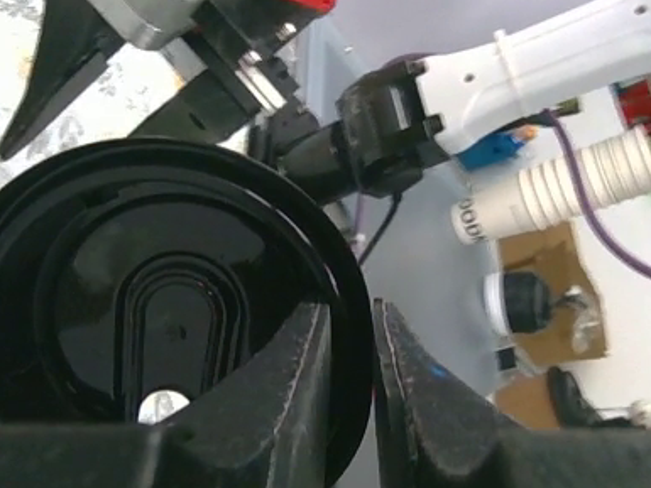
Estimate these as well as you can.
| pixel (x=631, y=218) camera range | 234.3 cm |
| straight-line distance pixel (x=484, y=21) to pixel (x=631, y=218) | 183.8 cm |
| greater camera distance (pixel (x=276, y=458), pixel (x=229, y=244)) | pixel (x=229, y=244) |
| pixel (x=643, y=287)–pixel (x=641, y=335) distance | 20.7 cm |
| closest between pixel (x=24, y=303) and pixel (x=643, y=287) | pixel (x=24, y=303) |
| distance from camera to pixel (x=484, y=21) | 76.3 cm |
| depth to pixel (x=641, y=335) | 231.3 cm |
